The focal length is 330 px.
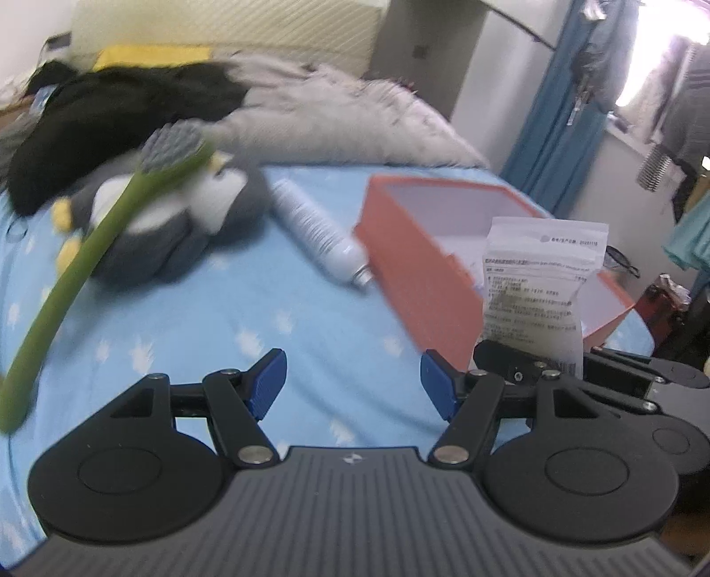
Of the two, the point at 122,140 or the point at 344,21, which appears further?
the point at 344,21

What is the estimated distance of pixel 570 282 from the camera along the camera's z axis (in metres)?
0.143

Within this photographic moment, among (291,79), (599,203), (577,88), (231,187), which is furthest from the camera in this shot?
(599,203)

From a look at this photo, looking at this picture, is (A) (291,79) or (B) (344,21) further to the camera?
(B) (344,21)

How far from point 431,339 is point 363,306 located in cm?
10.3

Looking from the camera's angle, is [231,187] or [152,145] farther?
[231,187]

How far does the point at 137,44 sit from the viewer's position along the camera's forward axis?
1137 millimetres

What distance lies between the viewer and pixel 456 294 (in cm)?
32.7

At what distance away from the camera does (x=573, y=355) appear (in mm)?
141

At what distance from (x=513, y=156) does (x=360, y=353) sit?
2.462 meters

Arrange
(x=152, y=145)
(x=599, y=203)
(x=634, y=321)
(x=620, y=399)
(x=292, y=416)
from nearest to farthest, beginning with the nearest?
1. (x=620, y=399)
2. (x=292, y=416)
3. (x=152, y=145)
4. (x=634, y=321)
5. (x=599, y=203)

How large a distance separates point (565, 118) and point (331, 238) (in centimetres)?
229.6

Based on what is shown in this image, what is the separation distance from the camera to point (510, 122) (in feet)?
6.643

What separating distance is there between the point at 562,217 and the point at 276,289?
7.887ft

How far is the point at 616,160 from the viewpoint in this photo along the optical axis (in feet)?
5.339

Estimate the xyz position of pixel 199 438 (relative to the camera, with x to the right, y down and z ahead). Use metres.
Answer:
(-0.133, 0.138, 0.240)

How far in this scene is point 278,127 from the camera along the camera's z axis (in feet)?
2.055

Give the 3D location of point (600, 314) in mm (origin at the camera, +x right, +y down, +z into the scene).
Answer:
(395, 57, 423)

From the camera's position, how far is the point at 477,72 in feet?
5.390

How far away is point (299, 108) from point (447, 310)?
61.4cm

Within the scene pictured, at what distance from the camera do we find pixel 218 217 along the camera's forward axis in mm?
401

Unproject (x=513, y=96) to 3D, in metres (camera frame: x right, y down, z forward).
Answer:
(1.106, -1.265, 1.861)

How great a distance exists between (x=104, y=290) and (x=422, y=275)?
395mm
